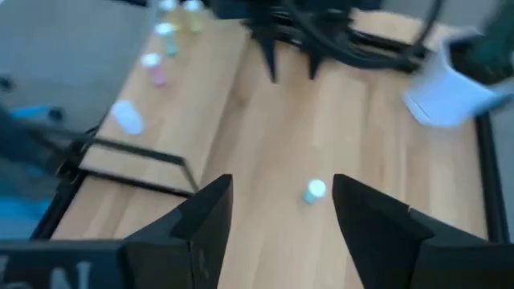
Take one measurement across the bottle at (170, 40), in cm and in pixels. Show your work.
Actual size ≈ 6.3 cm
Edges: (161, 23), (176, 52)
Apparent size = √((176 − 161)² + (52 − 23)²) = 33 px
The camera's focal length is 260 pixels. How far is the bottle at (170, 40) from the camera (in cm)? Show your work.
Distance = focal length × actual size / apparent size = 260 × 6.3 / 33 = 49.6 cm
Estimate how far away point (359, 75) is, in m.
0.597
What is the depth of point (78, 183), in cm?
44.6
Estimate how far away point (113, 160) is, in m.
0.422
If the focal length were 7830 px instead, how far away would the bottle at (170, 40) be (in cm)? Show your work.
Distance = focal length × actual size / apparent size = 7830 × 6.3 / 33 = 1494.8 cm
